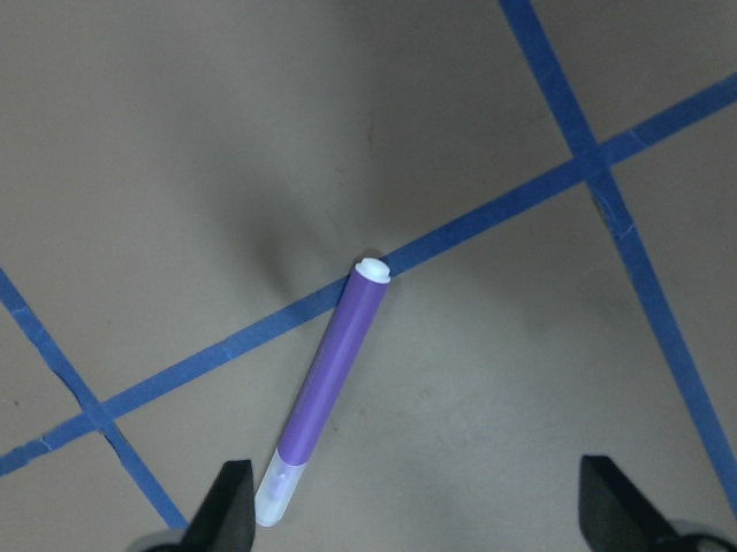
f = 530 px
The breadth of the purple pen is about 1.5cm.
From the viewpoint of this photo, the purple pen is 21.0cm away.
